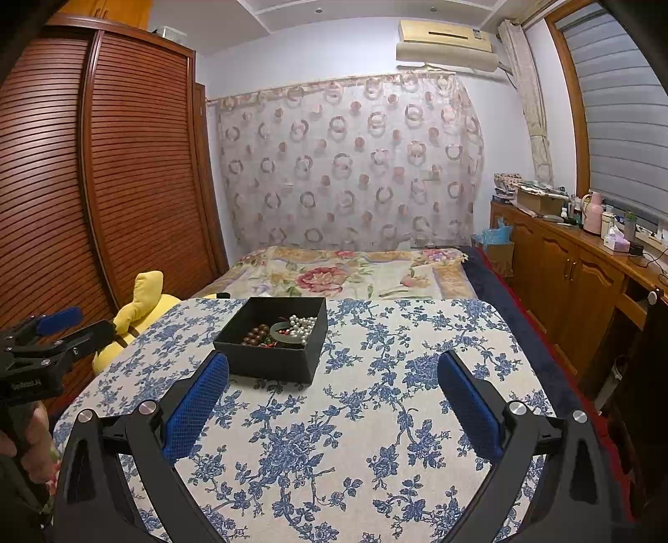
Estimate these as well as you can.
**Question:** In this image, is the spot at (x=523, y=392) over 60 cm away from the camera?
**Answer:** no

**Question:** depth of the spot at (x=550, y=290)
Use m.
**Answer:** Depth: 1.117 m.

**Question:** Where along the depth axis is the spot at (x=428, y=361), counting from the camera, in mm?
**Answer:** The camera is 317 mm from the spot at (x=428, y=361).

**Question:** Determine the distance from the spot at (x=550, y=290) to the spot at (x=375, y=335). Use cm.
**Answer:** Just about 142.6 cm.

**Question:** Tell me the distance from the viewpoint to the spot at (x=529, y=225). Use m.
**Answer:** Estimated at 1.327 m.

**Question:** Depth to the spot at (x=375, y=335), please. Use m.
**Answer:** Roughly 0.387 m.

